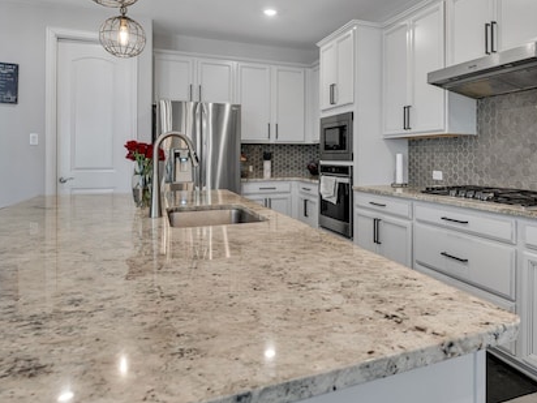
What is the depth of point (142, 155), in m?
2.318
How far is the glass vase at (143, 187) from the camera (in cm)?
228.3
